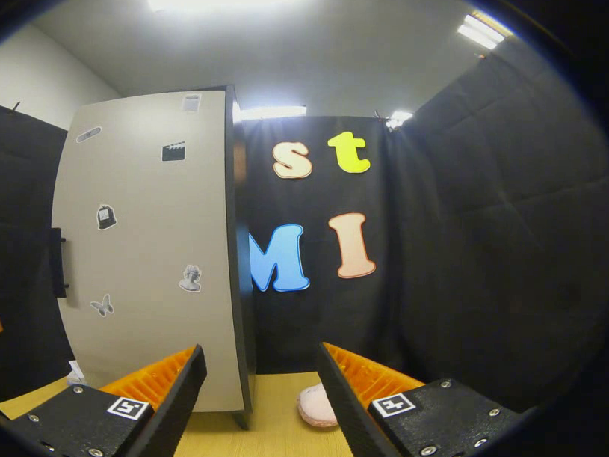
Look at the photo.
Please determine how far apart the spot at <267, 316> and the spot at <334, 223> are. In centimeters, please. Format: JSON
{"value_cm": 49.2}
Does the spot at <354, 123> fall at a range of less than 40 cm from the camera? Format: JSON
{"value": false}
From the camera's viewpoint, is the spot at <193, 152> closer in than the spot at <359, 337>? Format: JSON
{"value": true}
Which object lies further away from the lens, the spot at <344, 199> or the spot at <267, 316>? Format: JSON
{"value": "spot at <344, 199>"}
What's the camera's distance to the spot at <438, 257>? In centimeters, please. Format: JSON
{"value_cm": 75.3}
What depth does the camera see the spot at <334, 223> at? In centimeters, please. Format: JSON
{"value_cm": 96.4}
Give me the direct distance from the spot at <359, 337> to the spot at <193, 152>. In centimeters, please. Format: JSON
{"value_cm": 92.0}
